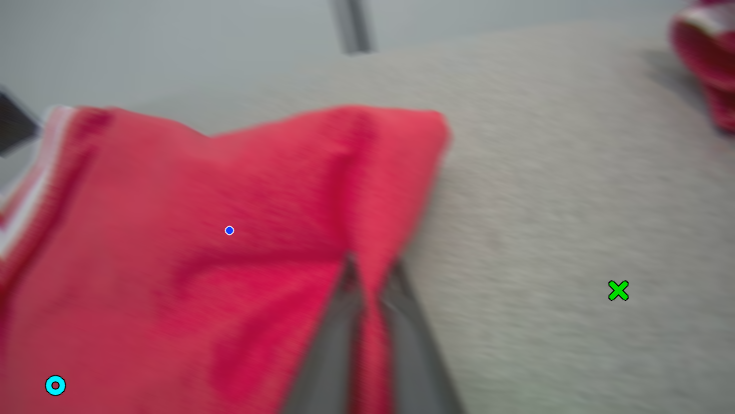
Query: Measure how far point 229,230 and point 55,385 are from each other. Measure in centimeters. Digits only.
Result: 8.4
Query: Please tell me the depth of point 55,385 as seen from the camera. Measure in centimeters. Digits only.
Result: 9.7
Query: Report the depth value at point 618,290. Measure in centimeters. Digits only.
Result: 9.0
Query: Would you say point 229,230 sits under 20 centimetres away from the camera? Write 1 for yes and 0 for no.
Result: 1
